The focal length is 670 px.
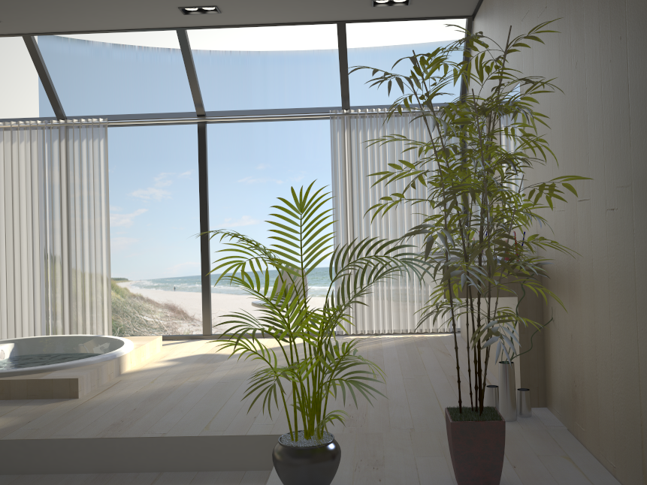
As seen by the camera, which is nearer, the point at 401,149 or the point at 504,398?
the point at 504,398

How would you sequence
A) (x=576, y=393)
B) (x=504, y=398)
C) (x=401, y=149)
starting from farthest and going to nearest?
(x=401, y=149) → (x=504, y=398) → (x=576, y=393)

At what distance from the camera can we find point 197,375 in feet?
15.5

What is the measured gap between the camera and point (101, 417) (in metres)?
3.72

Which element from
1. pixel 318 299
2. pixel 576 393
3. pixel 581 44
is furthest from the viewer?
pixel 318 299

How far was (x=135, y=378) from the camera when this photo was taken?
4702mm

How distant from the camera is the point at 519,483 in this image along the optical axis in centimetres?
255

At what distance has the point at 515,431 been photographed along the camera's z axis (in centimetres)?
319

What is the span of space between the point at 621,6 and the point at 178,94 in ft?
48.7

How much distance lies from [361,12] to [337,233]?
1959 millimetres

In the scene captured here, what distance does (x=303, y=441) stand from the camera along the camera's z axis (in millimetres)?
2495

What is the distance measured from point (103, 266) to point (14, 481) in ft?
10.4

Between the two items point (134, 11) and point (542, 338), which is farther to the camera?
point (134, 11)

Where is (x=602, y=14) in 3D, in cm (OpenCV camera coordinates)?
(107, -88, 250)

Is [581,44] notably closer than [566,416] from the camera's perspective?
Yes

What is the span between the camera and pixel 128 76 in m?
15.7

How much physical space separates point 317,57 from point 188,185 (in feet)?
14.8

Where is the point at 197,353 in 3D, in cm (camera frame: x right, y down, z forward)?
(-105, 92, 562)

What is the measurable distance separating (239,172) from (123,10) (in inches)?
445

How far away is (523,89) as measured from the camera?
12.5 feet

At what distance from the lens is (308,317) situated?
2.34 metres

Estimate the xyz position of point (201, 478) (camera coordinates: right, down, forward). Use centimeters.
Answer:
(-58, 112, 322)

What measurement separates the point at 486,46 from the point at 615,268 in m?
0.96
